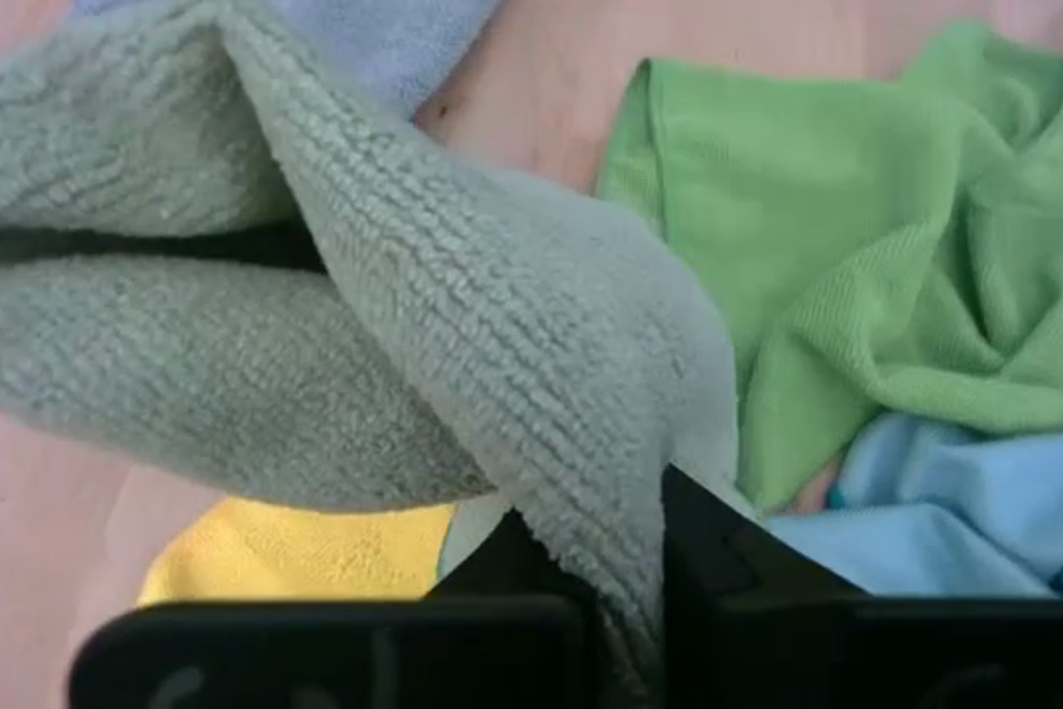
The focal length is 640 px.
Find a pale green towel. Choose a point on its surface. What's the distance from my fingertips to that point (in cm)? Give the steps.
Where the fingertips would meet: pixel (605, 472), depth ≈ 11.0 cm
Pale green towel: pixel (638, 516), depth ≈ 7.3 cm
Ahead = object depth - fingertip depth = 7.3 - 11.0 = -3.7 cm
Right of the fingertips ≈ 0.0 cm
Down from the fingertips ≈ -0.1 cm
Distance = √(ahead² + right² + down²) = √((-3.7)² + 0.0² + (-0.1)²) = 3.7 cm
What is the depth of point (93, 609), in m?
0.215
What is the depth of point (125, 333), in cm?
7.4
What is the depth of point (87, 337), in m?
0.073
